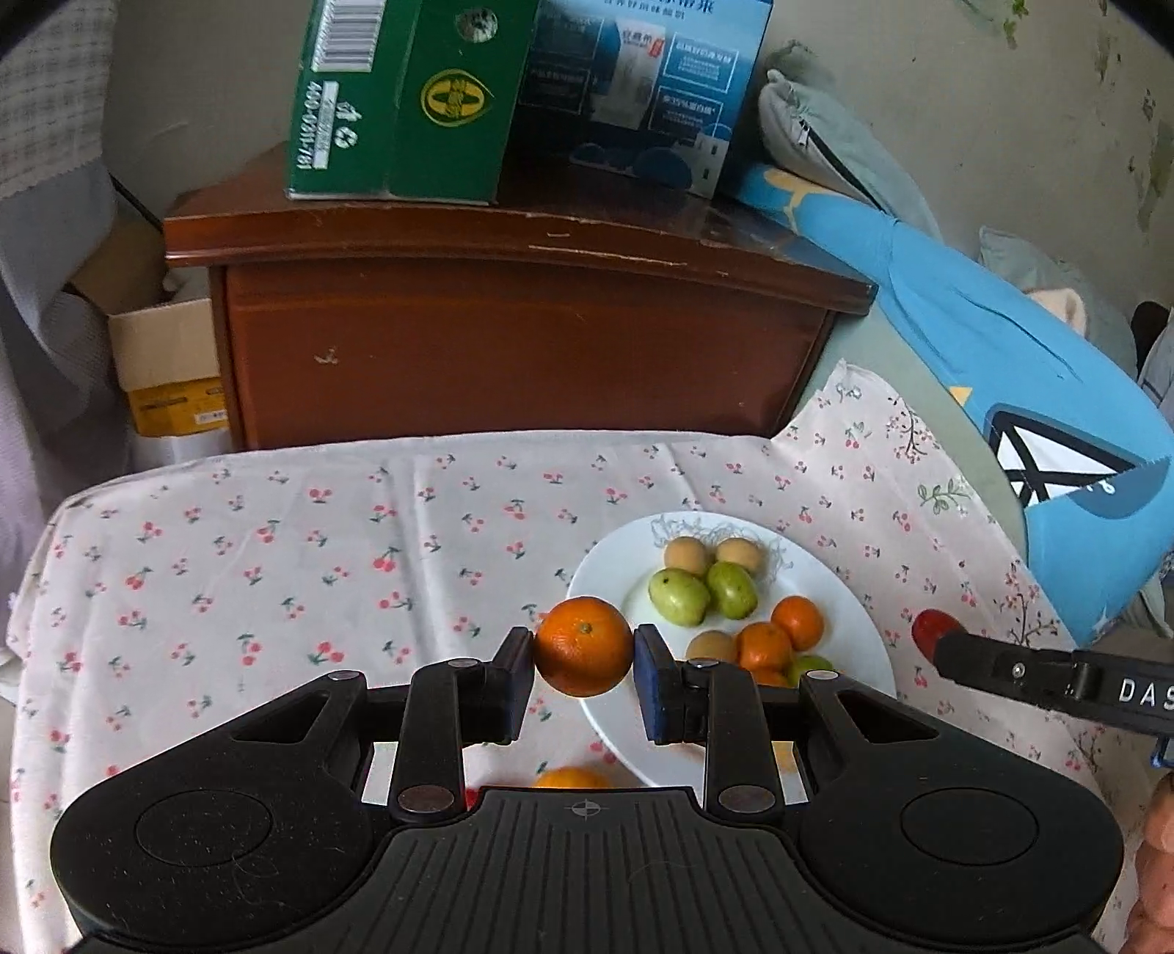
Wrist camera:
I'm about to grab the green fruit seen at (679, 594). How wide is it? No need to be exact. 3 cm
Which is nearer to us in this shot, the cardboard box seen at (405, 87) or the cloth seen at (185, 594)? The cardboard box
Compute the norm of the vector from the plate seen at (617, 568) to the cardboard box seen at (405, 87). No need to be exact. 28 cm
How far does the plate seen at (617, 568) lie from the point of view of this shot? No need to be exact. 31 cm
